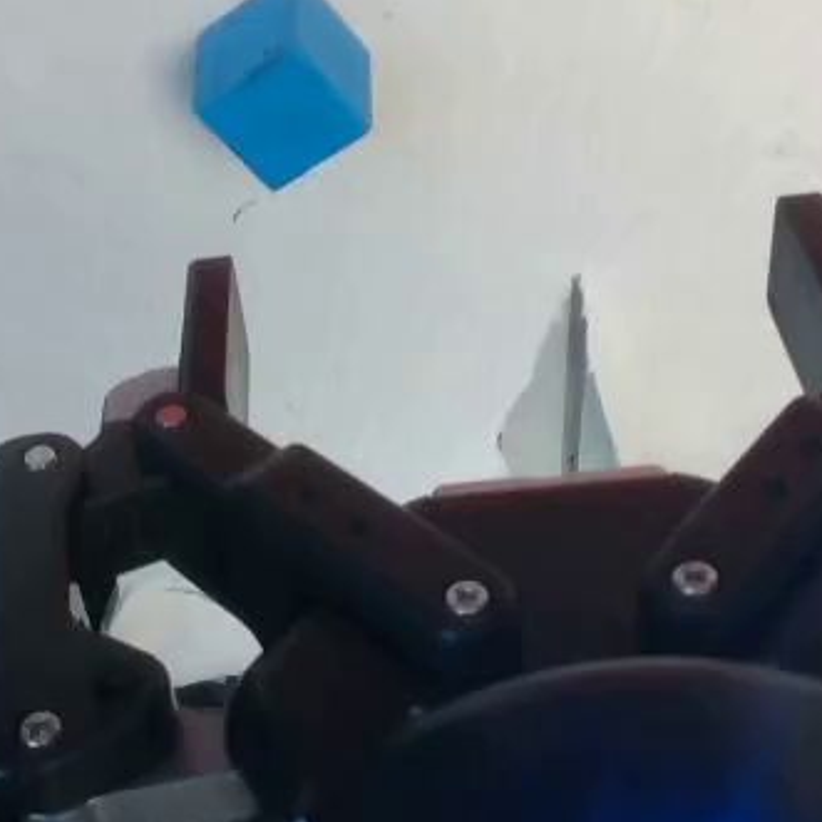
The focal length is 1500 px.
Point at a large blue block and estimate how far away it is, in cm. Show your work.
Location: (284, 78)
Edge pixels: (231, 8), (331, 156)
Apparent span = √((331 − 231)² + (156 − 8)²) = 179 px
Physical span ≈ 6.7 cm
Depth = focal length × physical span / apparent span = 1500 × 6.7 / 179 = 56.1 cm
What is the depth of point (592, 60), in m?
0.598
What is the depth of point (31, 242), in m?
0.674
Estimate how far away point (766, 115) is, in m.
0.617
